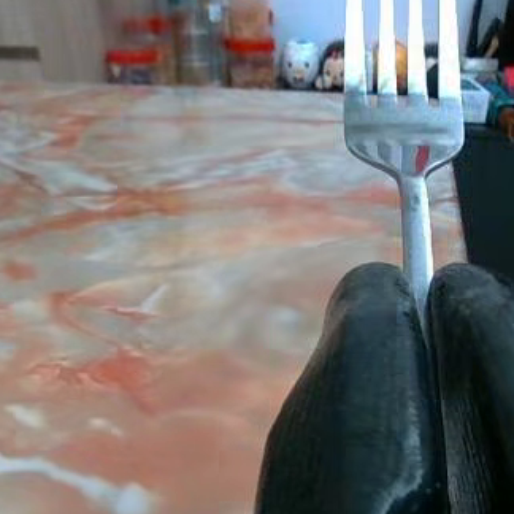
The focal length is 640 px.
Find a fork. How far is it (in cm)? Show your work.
Pixel: (410, 134)
Edge pixels: (346, 139), (462, 139)
Apparent span = 462 - 346 = 116 px
True span ≈ 2.5 cm
Depth = focal length · true span / apparent span = 640 · 2.5 / 116 = 13.8 cm
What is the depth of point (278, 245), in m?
0.377
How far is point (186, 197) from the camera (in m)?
0.443
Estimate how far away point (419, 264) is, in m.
0.118
